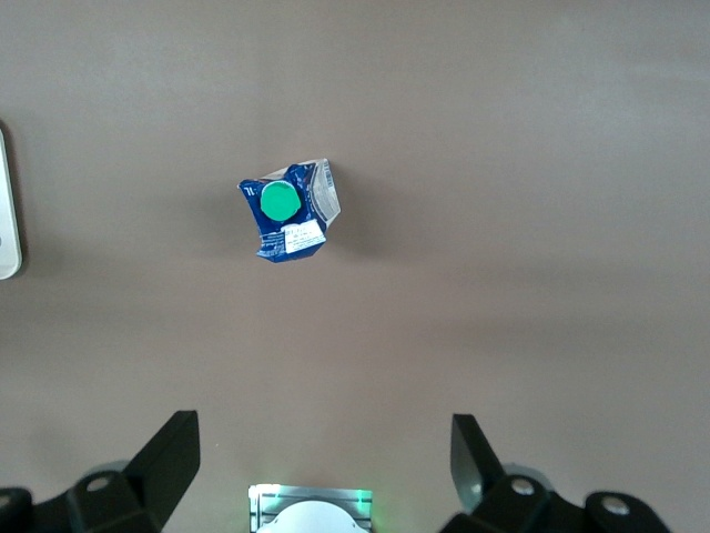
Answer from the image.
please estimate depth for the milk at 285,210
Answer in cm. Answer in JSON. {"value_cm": 36.3}
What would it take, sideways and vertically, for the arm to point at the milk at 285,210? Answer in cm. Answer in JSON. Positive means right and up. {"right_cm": -4.8, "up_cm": 8.5}
